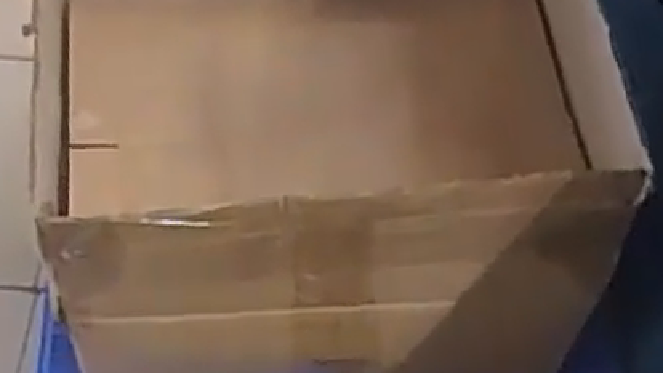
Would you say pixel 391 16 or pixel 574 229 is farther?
pixel 391 16

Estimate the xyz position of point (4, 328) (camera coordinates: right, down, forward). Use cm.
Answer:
(-44.9, 19.5, 144.4)

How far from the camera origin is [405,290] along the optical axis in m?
0.852

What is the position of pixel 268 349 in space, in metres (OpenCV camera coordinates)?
(-0.054, 0.138, 0.896)

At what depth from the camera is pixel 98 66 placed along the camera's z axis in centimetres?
90.1

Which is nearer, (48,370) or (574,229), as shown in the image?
(574,229)

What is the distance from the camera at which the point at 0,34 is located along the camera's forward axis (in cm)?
163.1

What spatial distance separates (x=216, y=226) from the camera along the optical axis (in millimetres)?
757

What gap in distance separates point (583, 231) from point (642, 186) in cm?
7.8

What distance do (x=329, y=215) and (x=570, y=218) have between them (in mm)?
194

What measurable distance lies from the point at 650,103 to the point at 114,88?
18.03 inches

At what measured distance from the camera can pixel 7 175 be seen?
165.1 cm

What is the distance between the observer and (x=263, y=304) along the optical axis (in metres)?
0.852

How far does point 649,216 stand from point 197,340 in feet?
1.418

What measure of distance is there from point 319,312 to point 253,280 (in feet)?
0.247

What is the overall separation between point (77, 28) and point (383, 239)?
336mm

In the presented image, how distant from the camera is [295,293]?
847 mm

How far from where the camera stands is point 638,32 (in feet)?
2.934

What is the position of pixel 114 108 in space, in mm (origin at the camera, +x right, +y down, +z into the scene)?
(-179, -65, 876)

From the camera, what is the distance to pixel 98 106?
877mm
